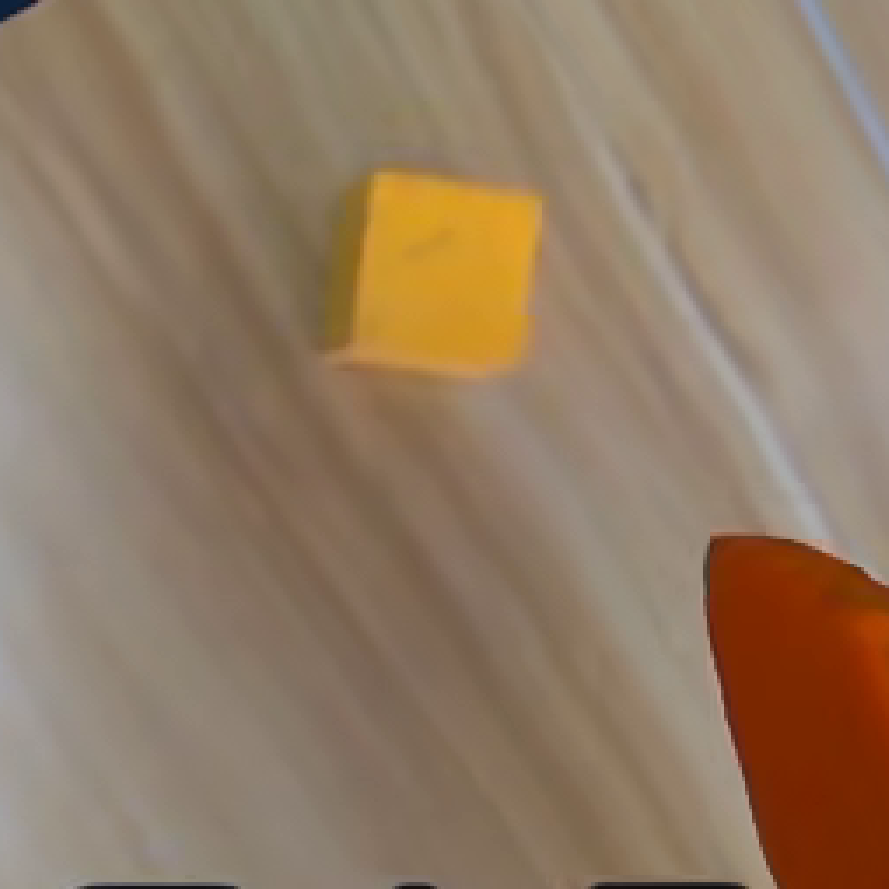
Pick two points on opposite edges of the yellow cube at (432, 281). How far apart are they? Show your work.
Real size ≈ 4.3 cm
Endpoints: (421, 372), (445, 178)
Size in the image = √((445 - 421)² + (372 - 178)²) = 195 px
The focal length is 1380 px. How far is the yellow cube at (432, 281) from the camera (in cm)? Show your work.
Distance from the camera = focal length · real size / size in the image = 1380 · 4.3 / 195 = 30.4 cm
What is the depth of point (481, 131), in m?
0.34
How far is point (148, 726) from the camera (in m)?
0.34
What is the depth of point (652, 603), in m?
0.36
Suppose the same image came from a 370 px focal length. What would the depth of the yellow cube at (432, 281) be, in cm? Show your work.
Distance from the camera = focal length · real size / size in the image = 370 · 4.3 / 195 = 8.2 cm
